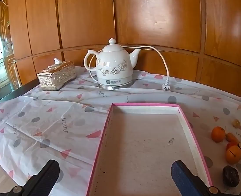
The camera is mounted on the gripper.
The white ceramic electric kettle at x=113, y=66 appears at a camera distance of 496 millimetres.
Pixel x=207, y=33 appears at a camera distance of 428 millimetres.
Pixel x=149, y=45 appears at a camera distance of 570 millimetres.
Pixel x=51, y=85 appears at a camera distance of 568 millimetres.
